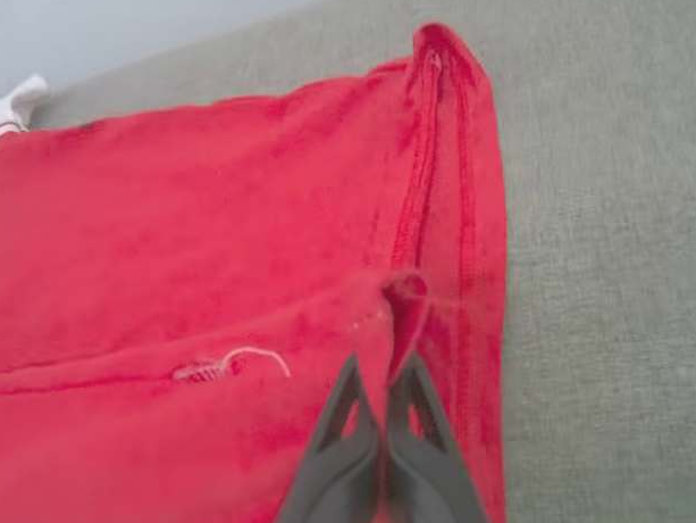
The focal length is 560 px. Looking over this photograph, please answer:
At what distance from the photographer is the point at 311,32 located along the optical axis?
33.3 cm

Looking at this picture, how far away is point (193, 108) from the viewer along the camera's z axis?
31.2 centimetres

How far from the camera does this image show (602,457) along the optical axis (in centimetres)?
17.3

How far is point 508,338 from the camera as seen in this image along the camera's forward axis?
201 millimetres

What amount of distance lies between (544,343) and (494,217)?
0.182 ft

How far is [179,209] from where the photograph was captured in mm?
276

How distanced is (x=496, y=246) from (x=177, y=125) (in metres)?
0.189

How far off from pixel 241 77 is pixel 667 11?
22.6cm

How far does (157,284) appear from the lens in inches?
10.12

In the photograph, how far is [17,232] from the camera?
311 millimetres

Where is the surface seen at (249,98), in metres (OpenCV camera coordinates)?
(-0.053, -0.088, 0.306)

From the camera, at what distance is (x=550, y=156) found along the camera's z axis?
231 mm

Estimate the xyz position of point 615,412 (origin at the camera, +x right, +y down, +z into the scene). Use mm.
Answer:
(88, 49, 177)

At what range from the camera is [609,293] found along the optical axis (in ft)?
0.643

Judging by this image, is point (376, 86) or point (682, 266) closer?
point (682, 266)

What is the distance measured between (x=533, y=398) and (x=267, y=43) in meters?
0.262

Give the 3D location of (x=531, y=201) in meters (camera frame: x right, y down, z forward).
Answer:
(0.075, -0.024, 0.224)

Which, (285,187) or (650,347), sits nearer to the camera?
(650,347)

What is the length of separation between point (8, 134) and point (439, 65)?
0.278 m

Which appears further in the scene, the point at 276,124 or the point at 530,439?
the point at 276,124

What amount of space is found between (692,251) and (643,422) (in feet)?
0.213
